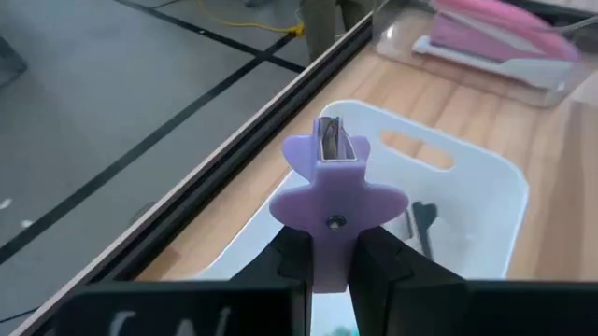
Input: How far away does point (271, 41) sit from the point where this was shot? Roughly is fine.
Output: Approximately 2.1 m
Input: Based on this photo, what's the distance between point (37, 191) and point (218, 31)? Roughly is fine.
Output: Approximately 1.5 m
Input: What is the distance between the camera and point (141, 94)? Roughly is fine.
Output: Approximately 1.7 m
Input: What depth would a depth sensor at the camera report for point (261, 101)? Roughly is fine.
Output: Approximately 1.7 m
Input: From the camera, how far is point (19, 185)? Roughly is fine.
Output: Approximately 1.4 m
